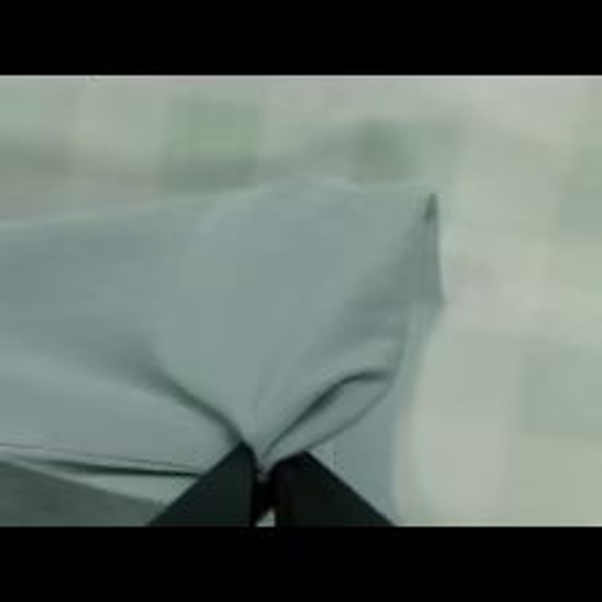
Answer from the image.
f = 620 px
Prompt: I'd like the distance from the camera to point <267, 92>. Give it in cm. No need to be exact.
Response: 25 centimeters

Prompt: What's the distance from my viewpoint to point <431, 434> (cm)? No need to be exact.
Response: 25 centimeters

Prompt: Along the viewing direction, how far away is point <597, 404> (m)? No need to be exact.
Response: 0.25 meters

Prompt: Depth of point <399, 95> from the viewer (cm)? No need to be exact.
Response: 24 centimeters

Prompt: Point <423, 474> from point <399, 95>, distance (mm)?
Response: 154 millimeters

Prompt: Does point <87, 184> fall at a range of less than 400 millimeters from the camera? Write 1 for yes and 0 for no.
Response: 1

